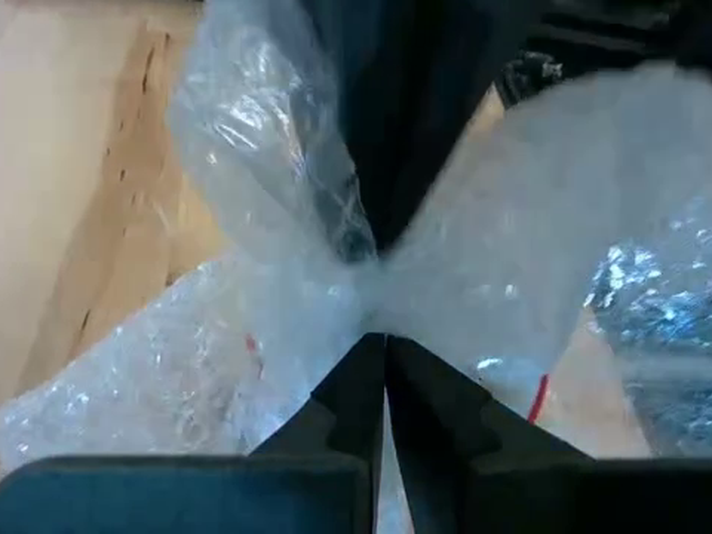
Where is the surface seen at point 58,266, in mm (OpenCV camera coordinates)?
(-149, 0, 234)

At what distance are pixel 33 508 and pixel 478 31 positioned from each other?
97 millimetres

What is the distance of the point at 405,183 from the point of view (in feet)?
0.36

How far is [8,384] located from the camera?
0.20 m

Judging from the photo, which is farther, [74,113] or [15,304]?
[74,113]

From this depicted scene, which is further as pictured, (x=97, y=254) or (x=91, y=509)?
(x=97, y=254)

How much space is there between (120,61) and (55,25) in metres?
0.06

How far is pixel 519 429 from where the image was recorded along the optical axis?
6.5 cm

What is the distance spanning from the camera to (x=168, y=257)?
251mm

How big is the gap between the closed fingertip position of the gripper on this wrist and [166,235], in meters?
0.19

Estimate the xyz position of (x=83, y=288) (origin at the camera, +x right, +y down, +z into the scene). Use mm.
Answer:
(-134, 11, 230)

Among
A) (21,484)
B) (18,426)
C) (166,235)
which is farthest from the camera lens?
(166,235)

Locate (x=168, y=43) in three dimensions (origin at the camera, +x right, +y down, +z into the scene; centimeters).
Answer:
(-14.2, -16.9, 35.9)

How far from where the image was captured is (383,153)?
10.3cm

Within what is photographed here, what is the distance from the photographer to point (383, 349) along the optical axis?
3.81 inches

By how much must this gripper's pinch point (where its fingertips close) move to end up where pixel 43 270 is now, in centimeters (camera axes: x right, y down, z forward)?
(-16.1, -1.8, 12.1)

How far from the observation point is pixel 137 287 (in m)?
0.24

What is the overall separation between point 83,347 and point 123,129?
0.15 m

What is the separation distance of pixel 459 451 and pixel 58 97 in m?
0.34

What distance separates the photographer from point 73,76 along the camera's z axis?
0.32 meters

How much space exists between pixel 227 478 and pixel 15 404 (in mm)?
211

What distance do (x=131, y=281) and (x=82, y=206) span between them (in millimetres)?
57

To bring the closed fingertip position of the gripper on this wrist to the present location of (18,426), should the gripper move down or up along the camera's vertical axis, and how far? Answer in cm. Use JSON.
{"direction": "down", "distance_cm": 4.4}

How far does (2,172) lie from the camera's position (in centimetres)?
25.8

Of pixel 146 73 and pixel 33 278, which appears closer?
pixel 33 278

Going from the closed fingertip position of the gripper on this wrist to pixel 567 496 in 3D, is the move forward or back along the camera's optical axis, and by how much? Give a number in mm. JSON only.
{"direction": "back", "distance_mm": 72}

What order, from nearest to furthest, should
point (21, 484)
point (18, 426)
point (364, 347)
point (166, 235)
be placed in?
point (21, 484)
point (364, 347)
point (18, 426)
point (166, 235)
